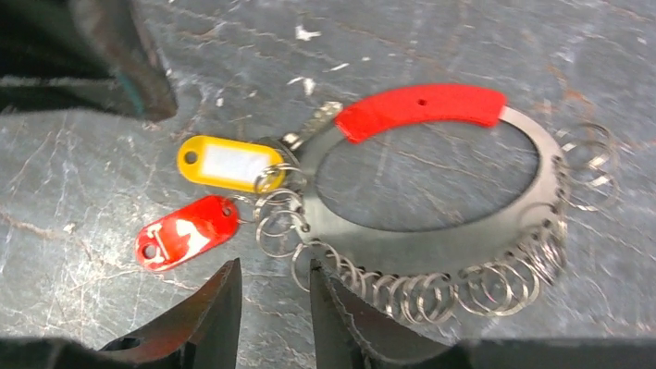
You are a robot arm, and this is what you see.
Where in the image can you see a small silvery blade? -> [315, 120]
